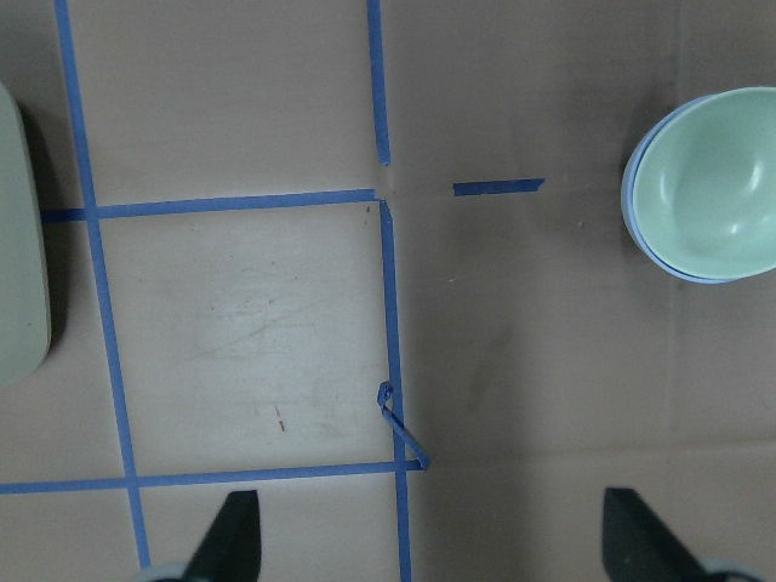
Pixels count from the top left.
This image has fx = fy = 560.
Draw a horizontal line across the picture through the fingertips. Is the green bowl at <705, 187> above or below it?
In the picture, the green bowl at <705, 187> is above the fingertips.
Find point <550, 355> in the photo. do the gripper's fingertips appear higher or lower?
The gripper's fingertips are lower in the photo.
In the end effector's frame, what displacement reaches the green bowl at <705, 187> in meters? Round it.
Relative to the gripper's fingertips, the green bowl at <705, 187> is positioned 0.23 metres to the right, 0.11 metres up and 0.29 metres forward.
